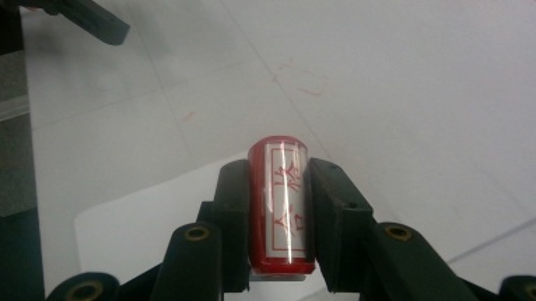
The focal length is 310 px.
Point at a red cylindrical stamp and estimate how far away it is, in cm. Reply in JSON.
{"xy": [281, 254], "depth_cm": 8.6}
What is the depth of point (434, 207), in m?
0.198
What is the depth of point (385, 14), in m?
0.310
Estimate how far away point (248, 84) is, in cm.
25.9
